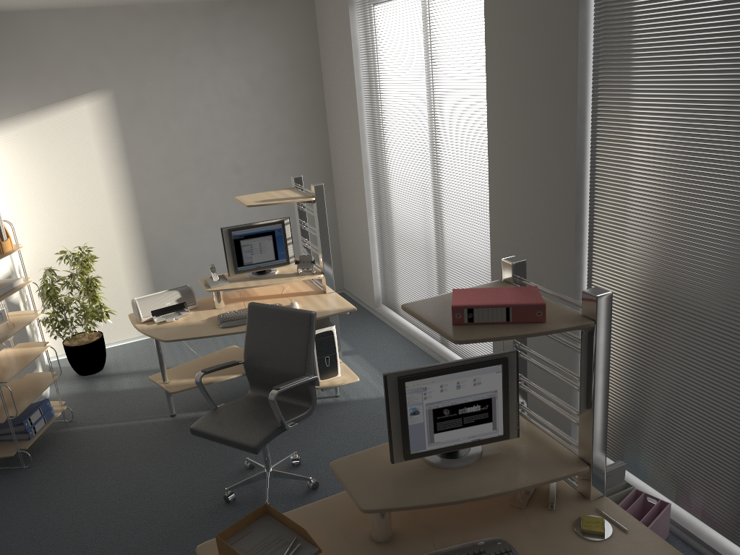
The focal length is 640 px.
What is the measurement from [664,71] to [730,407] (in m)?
1.52

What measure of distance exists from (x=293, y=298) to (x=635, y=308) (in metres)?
2.49

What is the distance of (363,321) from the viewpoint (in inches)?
243

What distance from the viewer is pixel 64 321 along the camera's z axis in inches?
211

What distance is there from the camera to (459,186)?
454cm

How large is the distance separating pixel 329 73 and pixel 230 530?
189 inches

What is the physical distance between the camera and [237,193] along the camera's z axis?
20.6 feet

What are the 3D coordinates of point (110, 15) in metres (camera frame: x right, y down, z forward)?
(-2.20, -2.22, 5.42)

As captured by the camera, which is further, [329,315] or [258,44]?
[258,44]

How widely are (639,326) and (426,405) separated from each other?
150 centimetres

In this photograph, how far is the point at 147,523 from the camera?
12.0 ft

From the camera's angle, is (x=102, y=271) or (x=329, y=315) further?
(x=102, y=271)

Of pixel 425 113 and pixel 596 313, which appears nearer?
pixel 596 313

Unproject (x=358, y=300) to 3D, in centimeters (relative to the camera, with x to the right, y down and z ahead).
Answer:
(-12, 24, 667)

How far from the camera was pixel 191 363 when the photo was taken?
16.3 feet

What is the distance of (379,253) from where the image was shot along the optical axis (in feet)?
20.1

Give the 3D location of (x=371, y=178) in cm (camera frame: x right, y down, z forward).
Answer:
(1, -92, 595)

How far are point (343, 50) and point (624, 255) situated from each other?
11.4 feet

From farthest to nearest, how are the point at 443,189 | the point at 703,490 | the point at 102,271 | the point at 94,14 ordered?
the point at 102,271 → the point at 94,14 → the point at 443,189 → the point at 703,490

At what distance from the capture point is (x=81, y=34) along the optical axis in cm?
537

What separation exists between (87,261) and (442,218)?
3013 mm

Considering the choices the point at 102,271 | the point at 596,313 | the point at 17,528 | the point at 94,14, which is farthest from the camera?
the point at 102,271

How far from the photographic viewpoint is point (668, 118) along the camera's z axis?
2.86 meters
